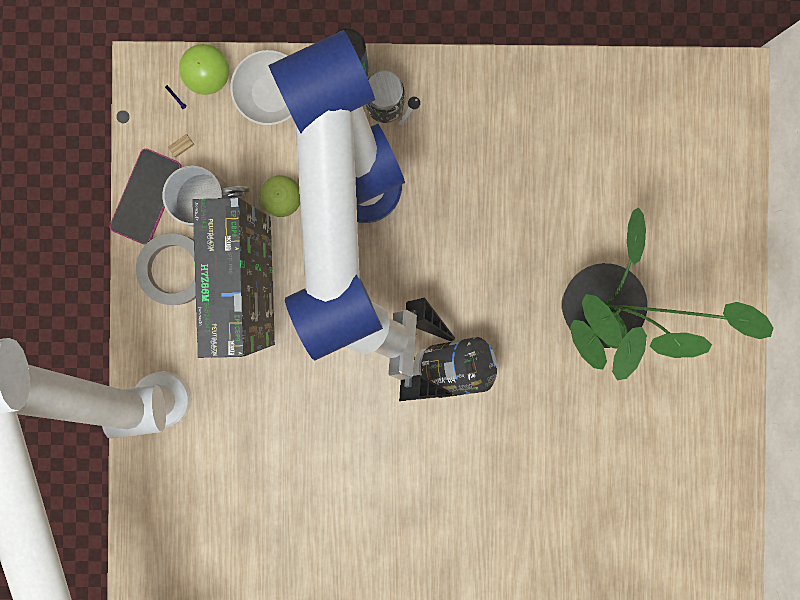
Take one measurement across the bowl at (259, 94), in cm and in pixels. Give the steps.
True span ≈ 11.2 cm
Edge pixels: (256, 52), (262, 124)
Span in the image = √((262 − 256)² + (124 − 52)²) = 72 px
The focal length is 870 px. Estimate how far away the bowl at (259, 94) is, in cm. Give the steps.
Distance from the camera = focal length × true span / span in the image = 870 × 11.2 / 72 = 135.3 cm
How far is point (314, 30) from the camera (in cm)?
225.7
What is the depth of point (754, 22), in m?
2.26
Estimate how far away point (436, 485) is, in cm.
138.7
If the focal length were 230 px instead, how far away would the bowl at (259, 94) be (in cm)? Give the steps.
Distance from the camera = focal length × true span / span in the image = 230 × 11.2 / 72 = 35.8 cm
